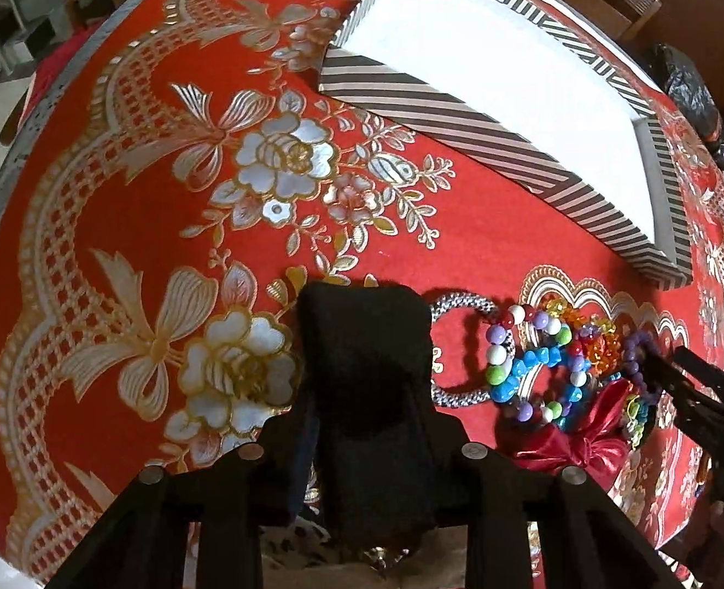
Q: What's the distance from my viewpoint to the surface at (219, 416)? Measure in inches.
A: Close to 4.9 in.
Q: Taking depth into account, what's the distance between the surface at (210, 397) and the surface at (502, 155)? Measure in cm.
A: roughly 19.0 cm
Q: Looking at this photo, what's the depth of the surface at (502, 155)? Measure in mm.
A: Roughly 165 mm.
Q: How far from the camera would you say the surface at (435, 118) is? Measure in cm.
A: I'd say 15.7 cm.
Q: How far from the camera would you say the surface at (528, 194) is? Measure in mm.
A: That's 188 mm.
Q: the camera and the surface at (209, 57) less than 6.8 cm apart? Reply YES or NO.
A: NO
